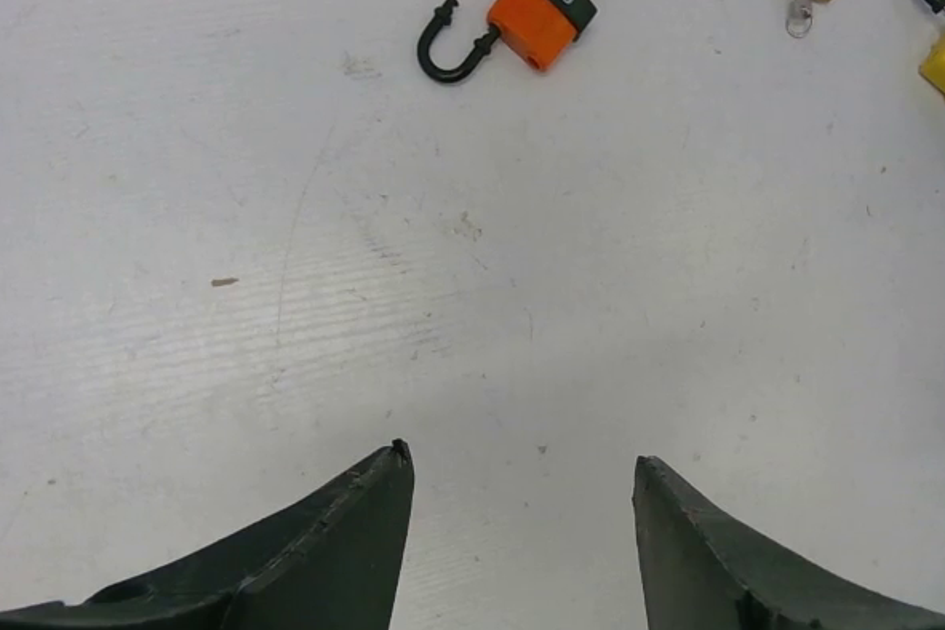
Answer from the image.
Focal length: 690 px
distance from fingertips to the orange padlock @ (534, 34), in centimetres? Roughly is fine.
Something like 29 cm.
